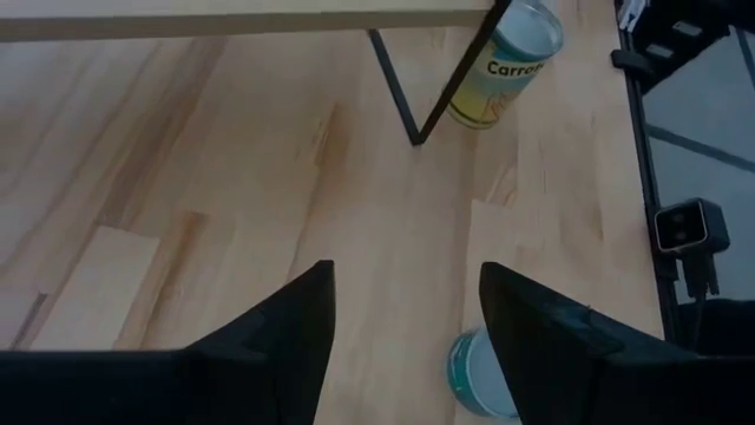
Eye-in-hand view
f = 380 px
> Relative to the gripper, where exactly is the teal can located at 478,376: left/right, above/below, ahead/behind in m? Format: JSON Use signs: + is right and up and forward.
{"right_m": 0.056, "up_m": -0.133, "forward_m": 0.108}
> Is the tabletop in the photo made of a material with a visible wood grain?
Yes, the tabletop shows a visible wood grain.
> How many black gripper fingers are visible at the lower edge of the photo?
Two gripper fingers.
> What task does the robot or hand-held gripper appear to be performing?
It appears to be picking up or placing a can on the table.
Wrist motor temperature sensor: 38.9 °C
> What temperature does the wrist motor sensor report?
38.9 °C
